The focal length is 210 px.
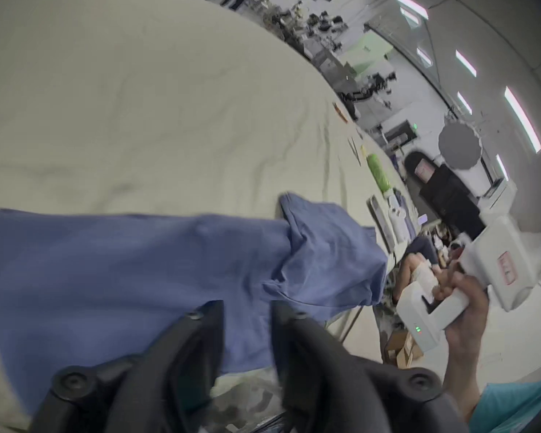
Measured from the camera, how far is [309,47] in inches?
151.11

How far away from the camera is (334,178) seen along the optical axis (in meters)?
0.408

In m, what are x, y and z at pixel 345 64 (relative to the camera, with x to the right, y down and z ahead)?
(1.921, -3.617, 3.898)

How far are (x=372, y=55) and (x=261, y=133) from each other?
5.727 meters

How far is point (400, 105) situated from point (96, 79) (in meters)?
5.347

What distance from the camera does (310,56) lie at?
3817 millimetres

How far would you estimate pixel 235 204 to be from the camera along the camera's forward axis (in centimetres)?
20.5

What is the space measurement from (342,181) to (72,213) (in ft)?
1.484

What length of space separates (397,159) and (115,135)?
3.639 metres

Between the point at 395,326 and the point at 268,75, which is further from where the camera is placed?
the point at 395,326

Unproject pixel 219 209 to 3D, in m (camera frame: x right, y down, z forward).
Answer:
(-0.048, -0.007, 0.189)

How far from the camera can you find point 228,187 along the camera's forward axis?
0.207 meters

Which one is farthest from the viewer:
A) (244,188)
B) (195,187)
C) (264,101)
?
(264,101)

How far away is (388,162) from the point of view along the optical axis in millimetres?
2458

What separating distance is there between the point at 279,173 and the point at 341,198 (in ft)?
0.570

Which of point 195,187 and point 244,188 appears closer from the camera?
point 195,187

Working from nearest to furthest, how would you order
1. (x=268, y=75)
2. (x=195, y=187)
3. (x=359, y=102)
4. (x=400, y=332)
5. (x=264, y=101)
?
(x=195, y=187) → (x=264, y=101) → (x=268, y=75) → (x=400, y=332) → (x=359, y=102)

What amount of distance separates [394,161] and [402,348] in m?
2.593

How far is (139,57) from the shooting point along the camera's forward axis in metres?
0.175

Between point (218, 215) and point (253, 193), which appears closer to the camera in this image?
point (218, 215)

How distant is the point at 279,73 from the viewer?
0.475m

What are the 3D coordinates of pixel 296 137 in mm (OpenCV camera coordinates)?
(49, -145, 360)

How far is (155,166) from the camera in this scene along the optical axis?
0.156 m
